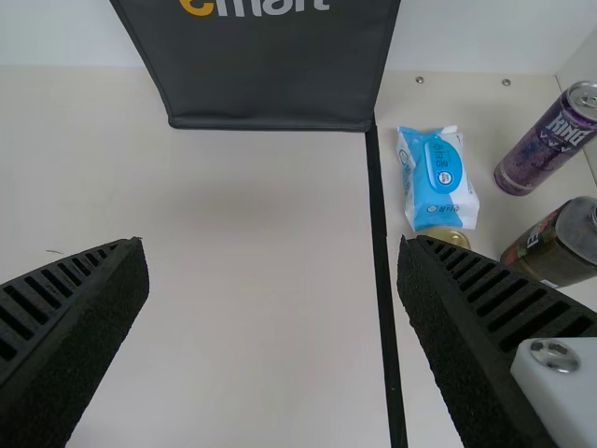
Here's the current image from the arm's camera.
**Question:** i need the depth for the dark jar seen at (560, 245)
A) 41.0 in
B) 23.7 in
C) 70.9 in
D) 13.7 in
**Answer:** D) 13.7 in

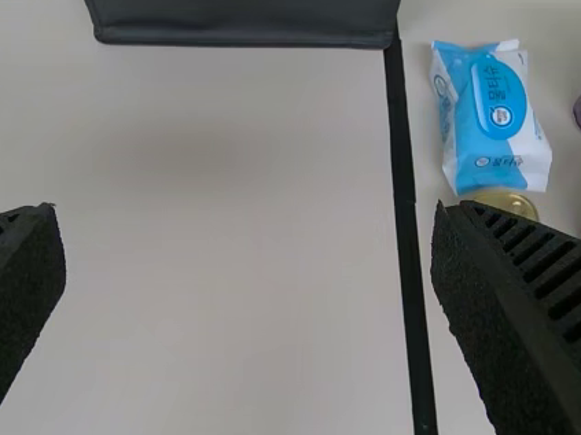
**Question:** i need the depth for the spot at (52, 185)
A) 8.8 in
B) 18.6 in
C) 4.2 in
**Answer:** B) 18.6 in

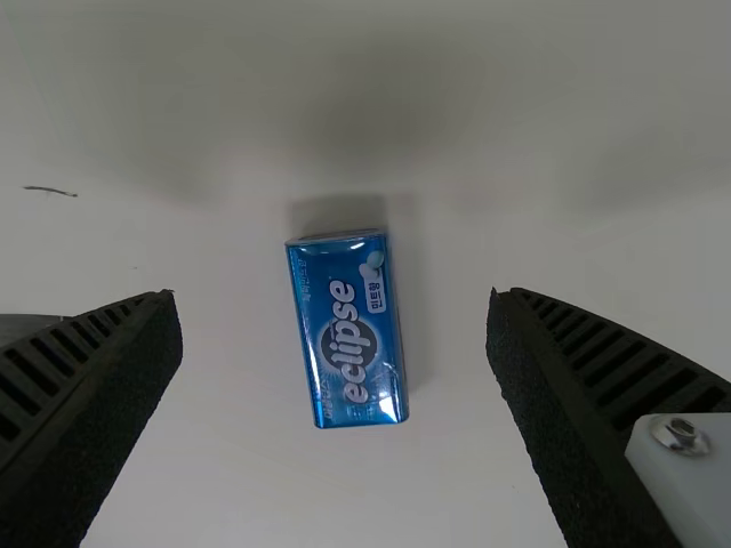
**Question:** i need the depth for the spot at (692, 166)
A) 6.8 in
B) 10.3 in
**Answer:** A) 6.8 in

